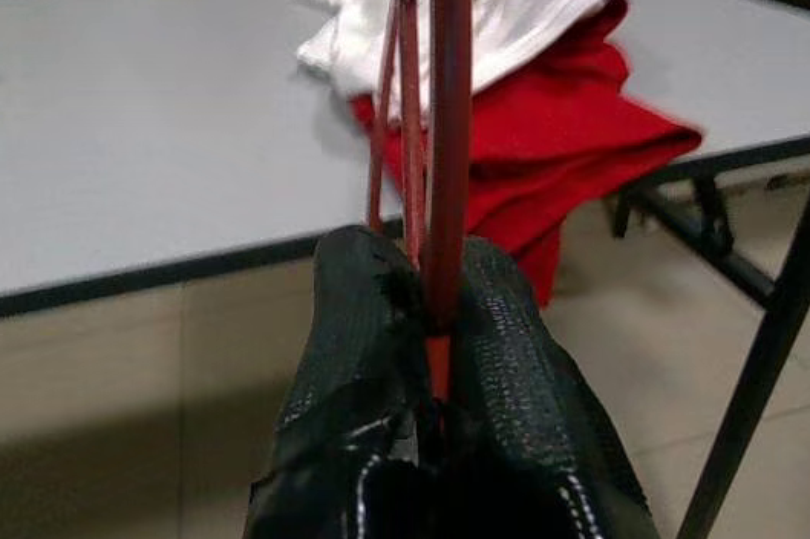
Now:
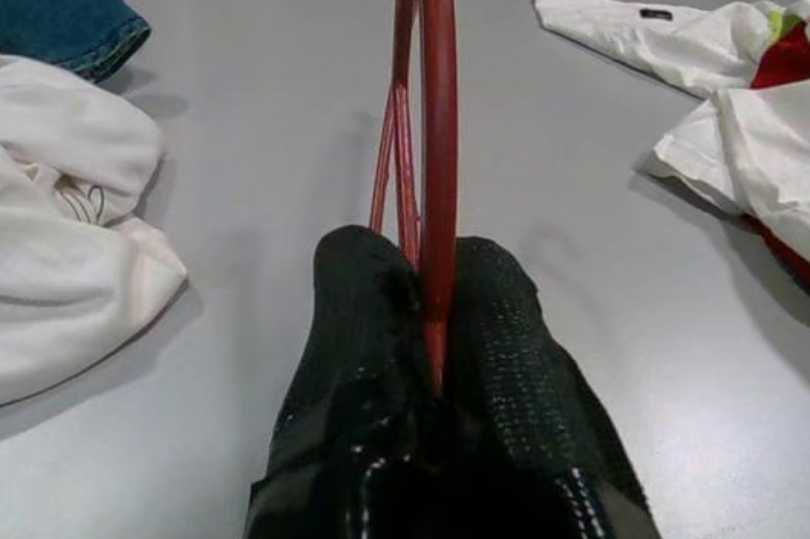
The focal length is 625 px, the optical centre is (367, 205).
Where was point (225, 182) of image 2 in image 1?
[16, 113]
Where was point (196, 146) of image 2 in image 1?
[2, 98]
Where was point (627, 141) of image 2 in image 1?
hidden
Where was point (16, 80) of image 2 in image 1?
out of view
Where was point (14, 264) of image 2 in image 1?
out of view
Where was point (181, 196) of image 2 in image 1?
out of view
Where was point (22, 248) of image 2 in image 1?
out of view
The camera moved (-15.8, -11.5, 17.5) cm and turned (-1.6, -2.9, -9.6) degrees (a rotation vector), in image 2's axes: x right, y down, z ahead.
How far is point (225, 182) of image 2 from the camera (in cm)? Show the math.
Match in image 1: (16, 113)
Lens distortion: small
With the camera's turn undone = (16, 113) rotated by (1.6, 2.9, 9.6) degrees = (76, 44)
Disparity in x = 76 - 225 = -149 px
Pixels from centre = 76 - 367 = -291 px
Depth = (focal length · move right - pixels from centre · move ahead) / disparity = (625 · (-15.8) - (-291) · 17.5) / (-149) = (-9875 - (-5092.5)) / (-149) = -4782.5 / (-149) = 32.1 cm
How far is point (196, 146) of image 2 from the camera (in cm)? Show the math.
Match in image 1: (2, 98)
Lens distortion: small
With the camera's turn undone = (2, 98) rotated by (1.6, 2.9, 9.6) degrees = (65, 27)
Disparity in x = 65 - 196 = -131 px
Pixels from centre = 65 - 367 = -302 px
Depth = (focal length · move right - pixels from centre · move ahead) / disparity = (625 · (-15.8) - (-302) · 17.5) / (-131) = (-9875 - (-5285)) / (-131) = -4590 / (-131) = 35.0 cm
